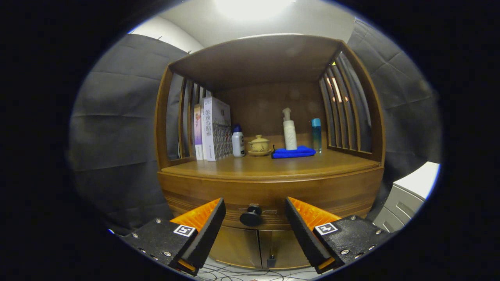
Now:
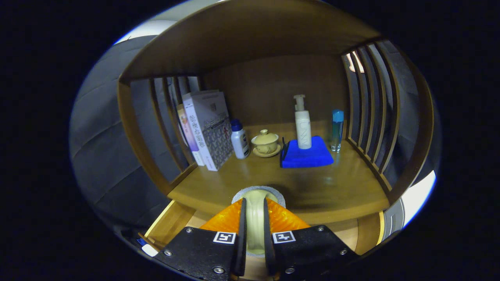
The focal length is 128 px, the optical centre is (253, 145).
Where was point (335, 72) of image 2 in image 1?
[315, 95]
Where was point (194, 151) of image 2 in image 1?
[198, 145]
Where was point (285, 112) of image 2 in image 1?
[276, 127]
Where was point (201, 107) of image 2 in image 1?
[215, 107]
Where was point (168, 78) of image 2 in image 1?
[195, 83]
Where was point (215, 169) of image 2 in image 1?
[213, 159]
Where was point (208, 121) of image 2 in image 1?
[217, 119]
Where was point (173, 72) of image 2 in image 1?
[198, 81]
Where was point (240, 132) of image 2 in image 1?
[240, 134]
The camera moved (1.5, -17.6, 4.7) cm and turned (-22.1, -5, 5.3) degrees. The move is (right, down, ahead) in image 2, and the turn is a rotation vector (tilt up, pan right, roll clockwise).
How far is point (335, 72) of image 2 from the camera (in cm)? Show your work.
Same point in image 1: (315, 95)
Lens distortion: too large to triangulate
Depth by eye ≈ 28.9 cm
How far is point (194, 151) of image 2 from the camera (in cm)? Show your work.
Same point in image 1: (198, 145)
Lens distortion: small
Without the rotation = (198, 145) rotated by (22.1, 5, -5.3) degrees = (205, 99)
Disparity in y = 99 − 151 = -52 px
Pixels from centre = 99 − 145 = -46 px
Depth = (focal length × move down − pixels from centre × move ahead) / disparity = (128 × (-17.6) − (-46) × 4.7) / (-52) = (-2252.8 − (-216.2)) / (-52) = -2036.6 / (-52) = 39.2 cm
